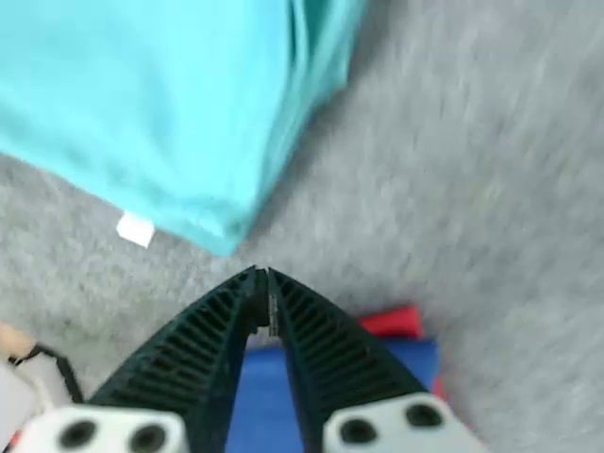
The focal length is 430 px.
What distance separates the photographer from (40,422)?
0.241 ft

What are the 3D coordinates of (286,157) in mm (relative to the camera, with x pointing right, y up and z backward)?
(-4, 27, -178)

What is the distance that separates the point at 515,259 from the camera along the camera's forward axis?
0.663ft

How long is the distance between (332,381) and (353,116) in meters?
0.117

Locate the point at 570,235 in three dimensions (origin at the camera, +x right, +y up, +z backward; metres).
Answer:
(0.124, -0.006, -0.194)

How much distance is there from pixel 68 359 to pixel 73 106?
0.505ft

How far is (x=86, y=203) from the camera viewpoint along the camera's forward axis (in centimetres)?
20.4

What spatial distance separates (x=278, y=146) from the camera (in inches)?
6.80

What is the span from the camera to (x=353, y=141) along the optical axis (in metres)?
0.180

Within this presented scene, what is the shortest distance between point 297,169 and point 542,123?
0.100m

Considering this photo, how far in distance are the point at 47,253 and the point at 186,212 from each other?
3.36 inches

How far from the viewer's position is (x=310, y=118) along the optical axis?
0.582ft

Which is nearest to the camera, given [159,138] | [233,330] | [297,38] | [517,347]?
[233,330]

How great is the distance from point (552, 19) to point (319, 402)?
0.509 feet

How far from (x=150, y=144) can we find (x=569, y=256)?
0.641 ft

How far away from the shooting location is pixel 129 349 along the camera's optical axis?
24.5 cm

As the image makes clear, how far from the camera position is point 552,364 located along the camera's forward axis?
231mm

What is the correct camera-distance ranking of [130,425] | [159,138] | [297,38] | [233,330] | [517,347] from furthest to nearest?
[517,347] > [159,138] > [297,38] > [233,330] > [130,425]

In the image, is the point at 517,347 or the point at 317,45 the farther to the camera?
the point at 517,347

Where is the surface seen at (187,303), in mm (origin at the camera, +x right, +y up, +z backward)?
(-58, -44, -227)

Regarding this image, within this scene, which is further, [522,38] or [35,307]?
[35,307]

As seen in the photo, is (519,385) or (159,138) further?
(519,385)

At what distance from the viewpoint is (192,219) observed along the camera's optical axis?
190 millimetres
